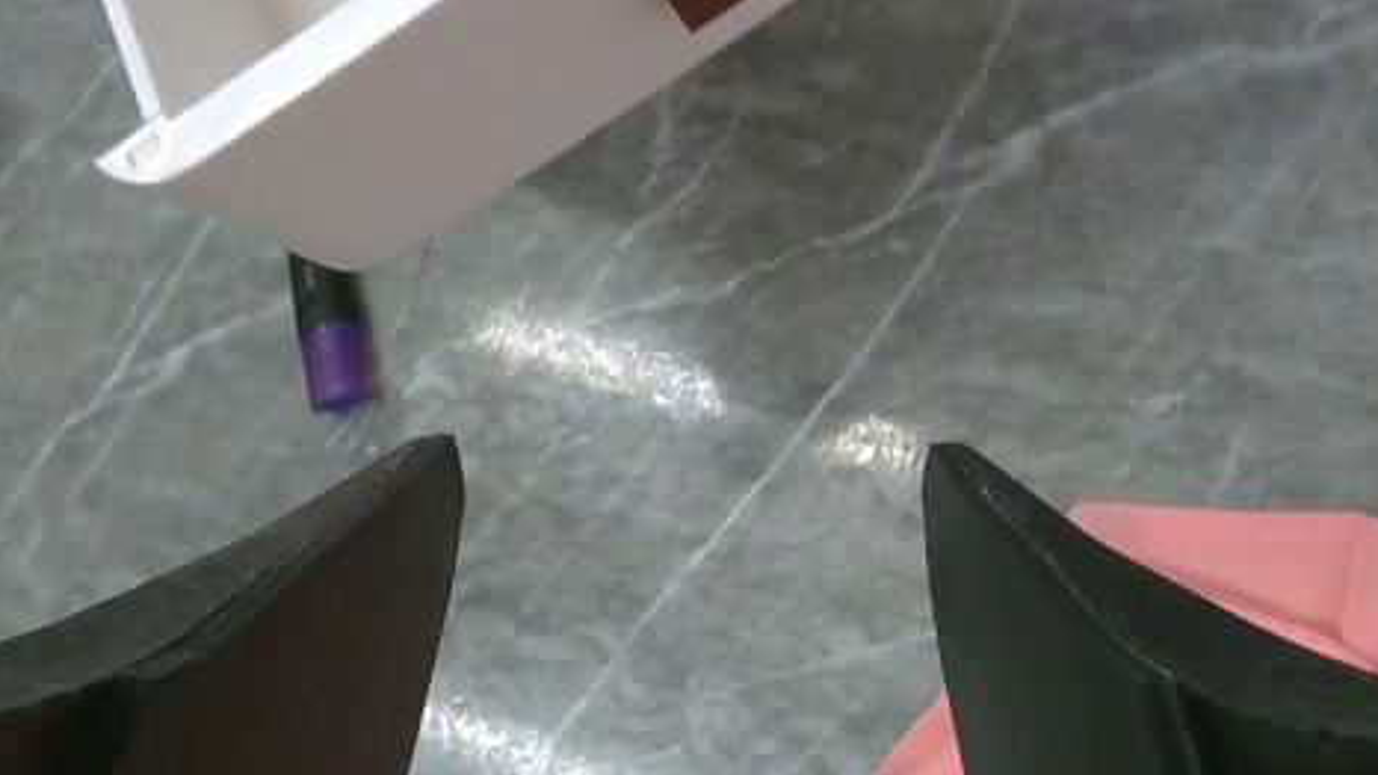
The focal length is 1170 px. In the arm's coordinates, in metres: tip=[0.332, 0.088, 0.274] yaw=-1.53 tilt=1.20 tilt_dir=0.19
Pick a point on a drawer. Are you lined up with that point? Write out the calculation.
Drawer: pixel (495, 36)
Where the gripper would land if lowered vertically: (990, 595)
Offset right in the picture ~ -0.071 m
Offset up in the picture ~ 0.108 m
Picture right, in the arm's axes = (cos(yaw), sin(yaw)) = (cos(-1.53), sin(-1.53)) = (0.041, -0.999)
Picture up, in the arm's axes = (-sin(yaw), cos(yaw)) = (0.999, 0.041)
Move = offset right * picture right + offset up * picture up = -0.071 * (0.041, -0.999) + 0.108 * (0.999, 0.041) = (0.105, 0.075) m
Goal = tip + move = (0.332, 0.088) + (0.105, 0.075) = (0.437, 0.163) m
Distance to move = sqrt(0.105**2 + 0.075**2) = 0.129 m
Lined up (within 0.02 m)? 0.129 >= 0.02, so no
